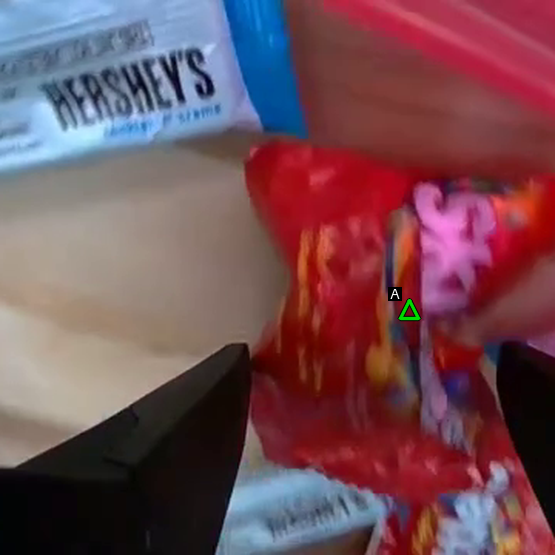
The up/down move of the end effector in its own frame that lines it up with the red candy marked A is 1.7 cm up.
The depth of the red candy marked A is 9.5 cm.
